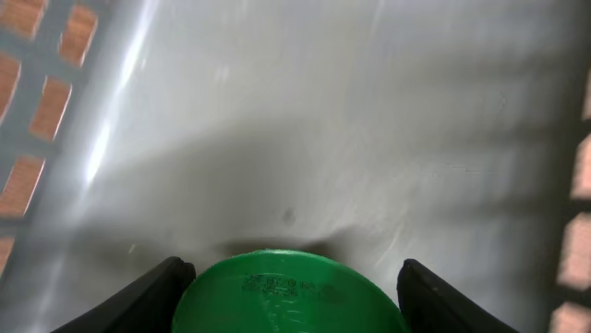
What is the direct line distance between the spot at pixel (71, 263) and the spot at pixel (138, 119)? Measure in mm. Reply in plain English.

The segment joining the spot at pixel (71, 263) and the spot at pixel (138, 119) has a length of 84 mm.

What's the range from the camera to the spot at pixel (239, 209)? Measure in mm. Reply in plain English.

From the viewpoint of this photo, the spot at pixel (239, 209) is 157 mm away.

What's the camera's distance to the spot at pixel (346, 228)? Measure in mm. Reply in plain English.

The z-distance from the camera to the spot at pixel (346, 228) is 153 mm.

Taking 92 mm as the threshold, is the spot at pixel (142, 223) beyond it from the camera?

yes

